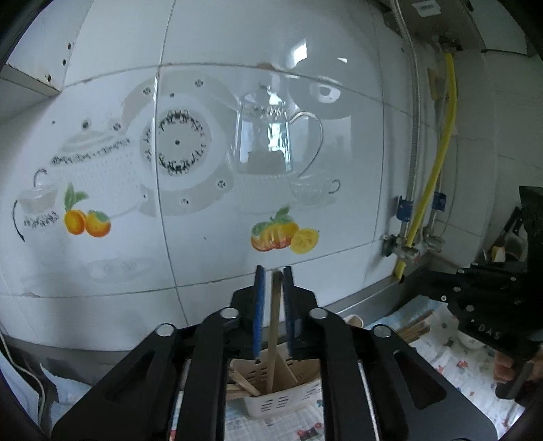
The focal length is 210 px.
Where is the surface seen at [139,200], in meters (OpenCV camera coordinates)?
(-0.137, -0.019, 0.181)

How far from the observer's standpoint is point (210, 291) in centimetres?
24.5

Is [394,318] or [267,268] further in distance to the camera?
[394,318]

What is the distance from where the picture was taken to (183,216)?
20.7 centimetres

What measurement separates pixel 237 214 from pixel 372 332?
191 mm

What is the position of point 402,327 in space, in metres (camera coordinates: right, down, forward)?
(0.313, 0.262, 0.389)

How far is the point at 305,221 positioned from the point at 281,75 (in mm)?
188

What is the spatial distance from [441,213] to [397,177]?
28.6cm

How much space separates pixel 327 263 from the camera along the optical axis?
31.7 centimetres

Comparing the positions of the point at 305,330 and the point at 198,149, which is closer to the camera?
the point at 305,330

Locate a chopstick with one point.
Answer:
(274, 326)

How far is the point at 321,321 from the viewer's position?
0.237ft

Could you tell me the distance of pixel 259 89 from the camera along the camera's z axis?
0.199m

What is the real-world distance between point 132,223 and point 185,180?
0.074 m

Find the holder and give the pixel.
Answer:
(282, 400)

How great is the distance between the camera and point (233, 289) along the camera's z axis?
10.20 inches

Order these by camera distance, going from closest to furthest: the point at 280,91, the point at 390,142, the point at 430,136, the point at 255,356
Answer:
the point at 255,356, the point at 280,91, the point at 390,142, the point at 430,136

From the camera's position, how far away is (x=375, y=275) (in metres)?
0.397

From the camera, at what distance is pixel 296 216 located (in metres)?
0.267
